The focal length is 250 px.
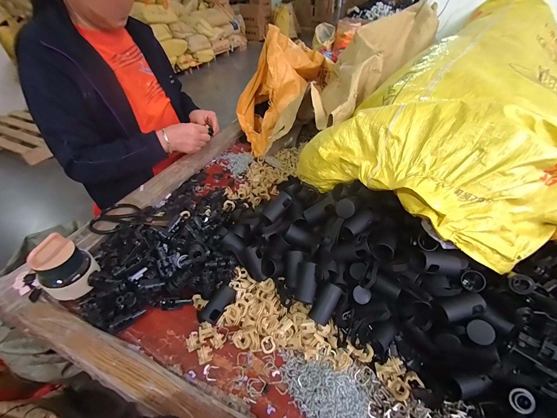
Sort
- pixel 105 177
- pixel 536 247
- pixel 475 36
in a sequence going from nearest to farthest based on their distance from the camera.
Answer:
pixel 536 247, pixel 475 36, pixel 105 177

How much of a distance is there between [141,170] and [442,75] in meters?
0.745

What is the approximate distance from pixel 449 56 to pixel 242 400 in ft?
2.282

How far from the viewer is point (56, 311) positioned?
42.1 centimetres

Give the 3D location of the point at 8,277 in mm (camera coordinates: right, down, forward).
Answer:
(-501, 126, 459)

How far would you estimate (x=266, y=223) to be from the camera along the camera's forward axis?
46.3 cm

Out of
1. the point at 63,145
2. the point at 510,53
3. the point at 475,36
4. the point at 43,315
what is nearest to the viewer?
the point at 43,315

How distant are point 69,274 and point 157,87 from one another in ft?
1.874

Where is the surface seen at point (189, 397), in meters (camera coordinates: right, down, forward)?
(-0.122, 0.259, 0.340)

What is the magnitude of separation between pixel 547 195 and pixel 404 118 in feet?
0.766

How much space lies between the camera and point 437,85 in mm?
440

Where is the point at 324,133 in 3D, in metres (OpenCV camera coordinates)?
(0.089, -0.148, 0.482)

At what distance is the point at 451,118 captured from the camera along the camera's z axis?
372 millimetres

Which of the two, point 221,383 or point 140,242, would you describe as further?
point 140,242

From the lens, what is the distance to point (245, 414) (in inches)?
13.15

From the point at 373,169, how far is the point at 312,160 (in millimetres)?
124

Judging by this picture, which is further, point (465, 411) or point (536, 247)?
point (536, 247)

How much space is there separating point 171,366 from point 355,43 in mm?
839

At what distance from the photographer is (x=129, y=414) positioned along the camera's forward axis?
0.251 meters

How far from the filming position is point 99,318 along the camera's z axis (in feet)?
1.329

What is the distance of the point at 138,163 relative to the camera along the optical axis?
678mm

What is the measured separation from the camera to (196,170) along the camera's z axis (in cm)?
74.1
